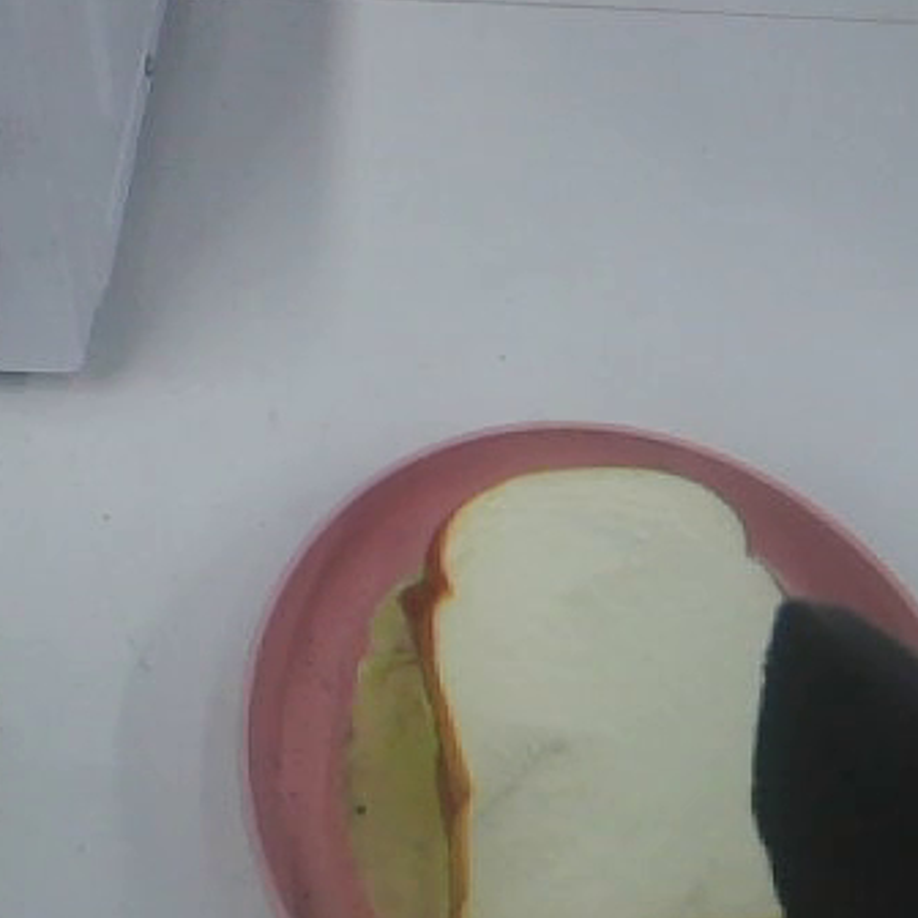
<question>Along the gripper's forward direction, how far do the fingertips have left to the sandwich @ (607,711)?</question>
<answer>0.196 m.</answer>
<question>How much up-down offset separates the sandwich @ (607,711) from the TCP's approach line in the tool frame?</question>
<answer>0.144 m down.</answer>
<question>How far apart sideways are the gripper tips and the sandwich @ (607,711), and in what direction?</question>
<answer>0.065 m right.</answer>
